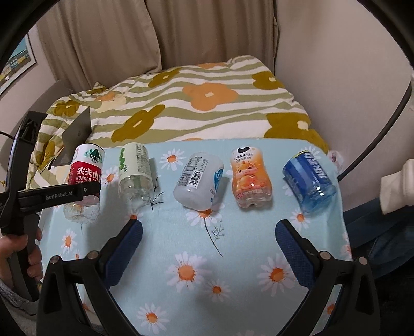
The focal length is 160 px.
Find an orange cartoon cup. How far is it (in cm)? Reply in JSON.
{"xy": [249, 178], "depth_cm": 21.5}
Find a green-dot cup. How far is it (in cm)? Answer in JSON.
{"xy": [134, 165], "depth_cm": 24.9}
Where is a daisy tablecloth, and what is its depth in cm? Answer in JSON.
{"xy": [233, 258], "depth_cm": 21.1}
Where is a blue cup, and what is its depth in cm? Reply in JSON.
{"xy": [309, 178], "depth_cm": 20.6}
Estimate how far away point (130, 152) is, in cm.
26.5
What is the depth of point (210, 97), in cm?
76.7
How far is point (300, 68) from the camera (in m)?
0.73
